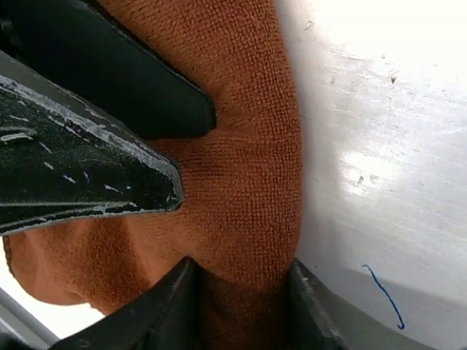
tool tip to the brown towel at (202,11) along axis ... 4 cm
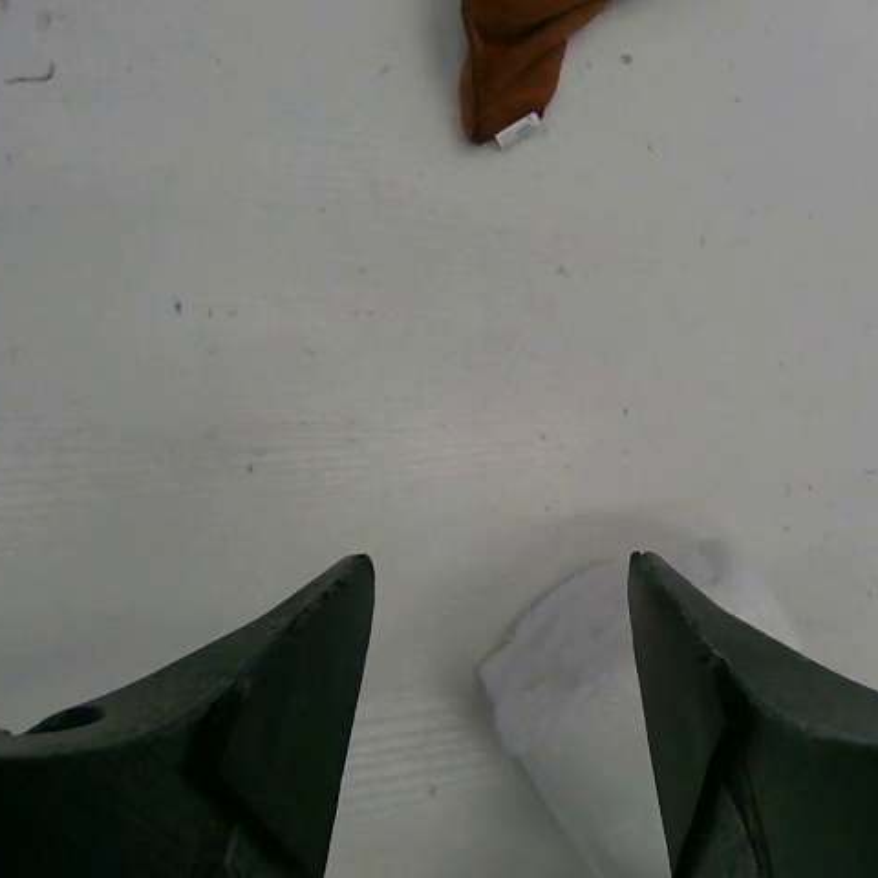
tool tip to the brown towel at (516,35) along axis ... 26 cm
